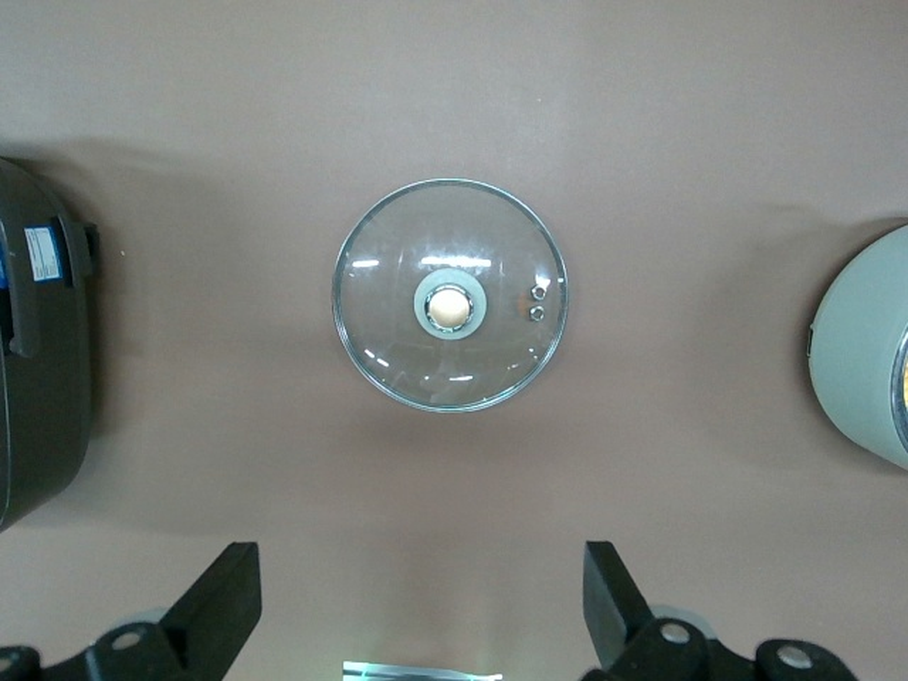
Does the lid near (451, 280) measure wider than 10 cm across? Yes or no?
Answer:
Yes.
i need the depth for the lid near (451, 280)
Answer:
~52.4 cm.
